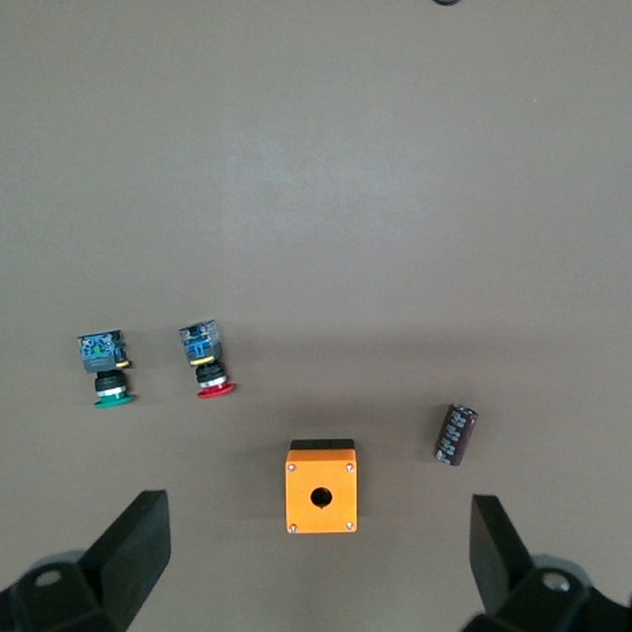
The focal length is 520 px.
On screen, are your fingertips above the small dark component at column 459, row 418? no
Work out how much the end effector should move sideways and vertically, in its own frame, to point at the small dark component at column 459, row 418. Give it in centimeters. right: 12.4 cm / down: 9.2 cm
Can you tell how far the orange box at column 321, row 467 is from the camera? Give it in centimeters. 51.8 cm
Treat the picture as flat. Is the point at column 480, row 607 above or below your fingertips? below
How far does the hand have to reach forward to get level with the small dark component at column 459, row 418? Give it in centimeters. 38.3 cm
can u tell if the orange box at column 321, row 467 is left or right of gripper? left
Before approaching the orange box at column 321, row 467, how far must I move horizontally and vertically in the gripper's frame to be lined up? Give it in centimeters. left: 2.3 cm / down: 12.9 cm
